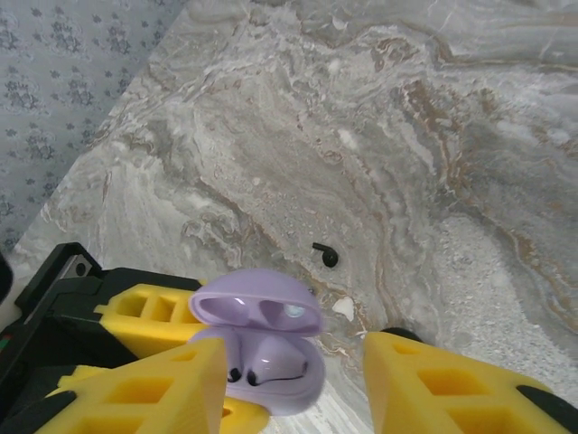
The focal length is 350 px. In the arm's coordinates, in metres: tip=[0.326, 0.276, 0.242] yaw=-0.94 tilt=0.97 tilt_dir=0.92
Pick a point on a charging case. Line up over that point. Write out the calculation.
Charging case: pixel (264, 312)
Where the gripper would land: (325, 358)
Error right in the image ≈ -0.017 m
Error up in the image ≈ 0.015 m
Image right, in the arm's axes = (cos(yaw), sin(yaw)) = (cos(-0.94), sin(-0.94)) = (0.590, -0.808)
Image up, in the arm's axes = (-sin(yaw), cos(yaw)) = (0.808, 0.590)
Move = error right · image right + error up · image up = -0.017 · (0.590, -0.808) + 0.015 · (0.808, 0.590) = (0.002, 0.023) m
Target = tip + move = (0.326, 0.276) + (0.002, 0.023) = (0.328, 0.299) m
Distance to move = √(0.002² + 0.023²) = 0.023 m
Lined up before the move (within 0.02 m)? 0.023 ≥ 0.02, so no
